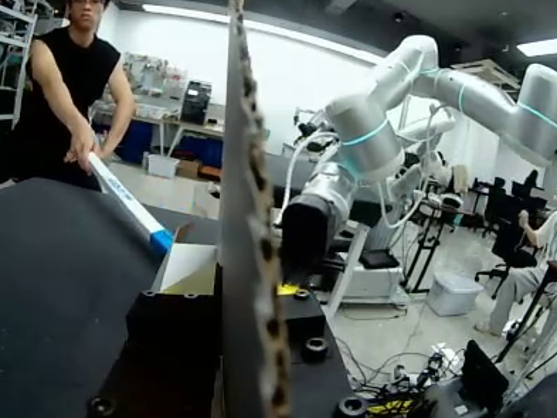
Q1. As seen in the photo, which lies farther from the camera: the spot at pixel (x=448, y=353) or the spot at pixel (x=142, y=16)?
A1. The spot at pixel (x=142, y=16).

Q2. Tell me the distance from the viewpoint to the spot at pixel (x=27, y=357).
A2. 0.18 m.

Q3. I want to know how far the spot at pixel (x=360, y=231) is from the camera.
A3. 1.52 m.

